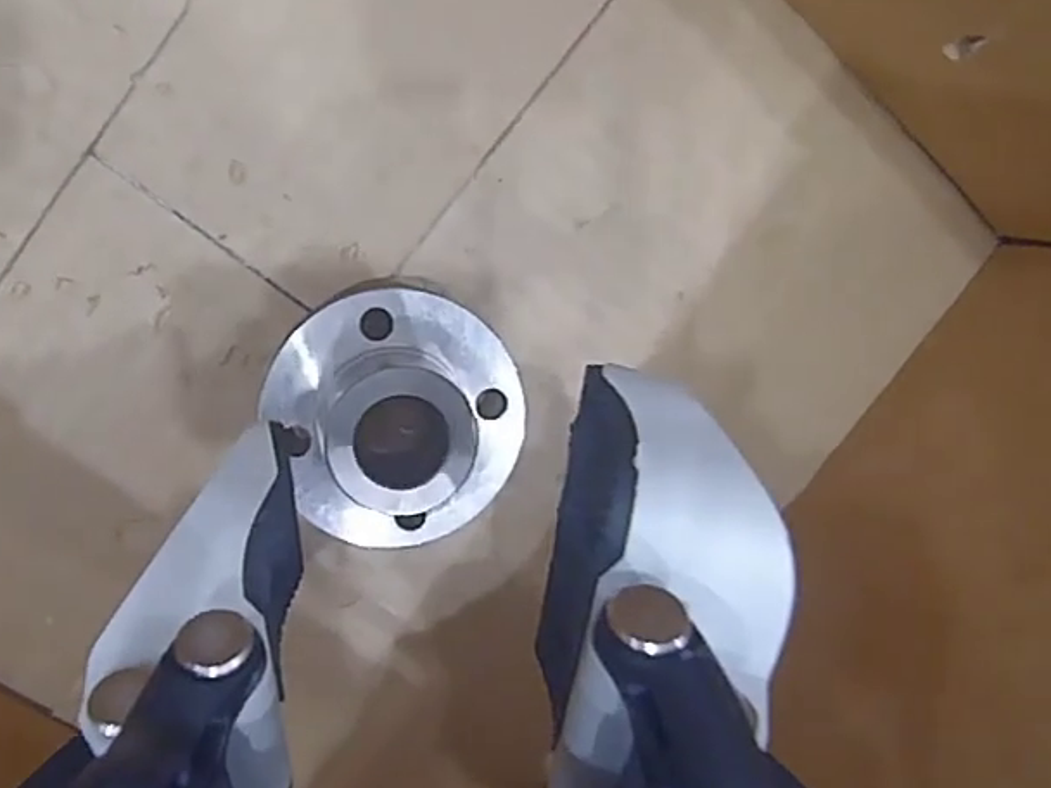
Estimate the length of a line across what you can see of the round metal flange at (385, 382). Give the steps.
True span: about 5.5 cm
Edges: (348, 292), (447, 535)
Apparent span = sqrt((447 - 348)^2 + (535 - 292)^2) = 262 px
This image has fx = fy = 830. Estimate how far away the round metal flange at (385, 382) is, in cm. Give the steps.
Distance from the camera = focal length * true span / apparent span = 830 * 5.5 / 262 = 17.4 cm
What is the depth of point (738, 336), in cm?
19.1
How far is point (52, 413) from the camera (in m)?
0.167
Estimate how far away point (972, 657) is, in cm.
14.9
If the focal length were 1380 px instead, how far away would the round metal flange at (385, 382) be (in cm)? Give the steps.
Distance from the camera = focal length * true span / apparent span = 1380 * 5.5 / 262 = 29.0 cm
